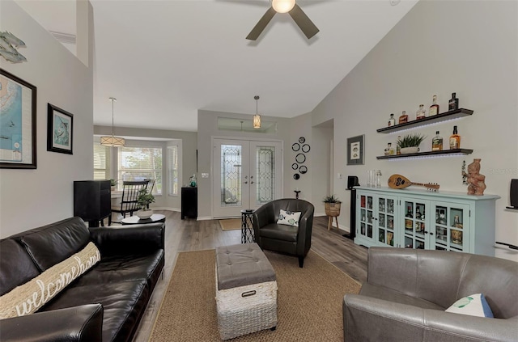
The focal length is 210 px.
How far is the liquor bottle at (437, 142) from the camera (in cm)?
264.8
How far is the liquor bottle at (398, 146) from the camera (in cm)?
315.4
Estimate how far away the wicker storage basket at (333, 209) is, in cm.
416.8
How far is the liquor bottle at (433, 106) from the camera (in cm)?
268.8
